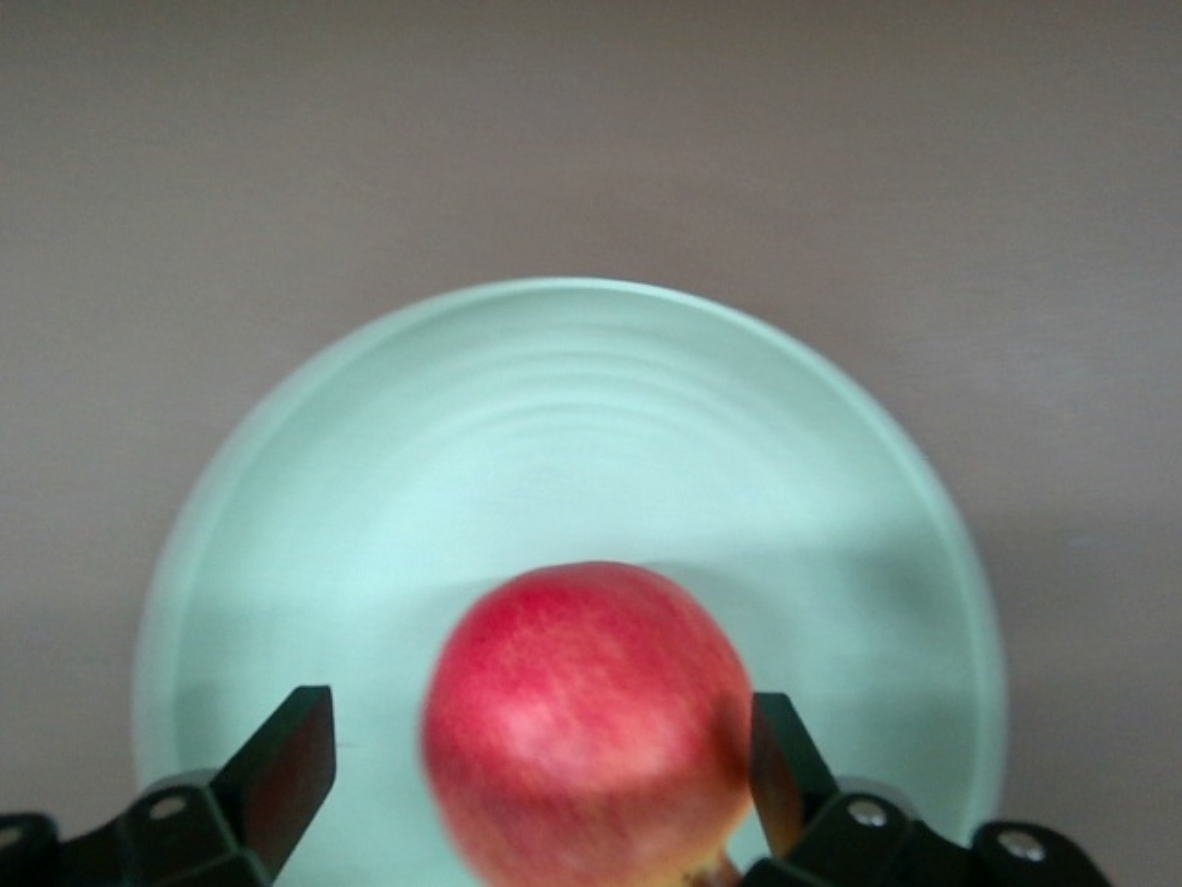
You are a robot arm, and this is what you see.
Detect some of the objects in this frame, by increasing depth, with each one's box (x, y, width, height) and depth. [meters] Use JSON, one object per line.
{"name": "red pomegranate", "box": [421, 562, 331, 325], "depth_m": 0.142}
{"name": "light green plate", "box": [135, 279, 870, 608], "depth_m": 0.216}

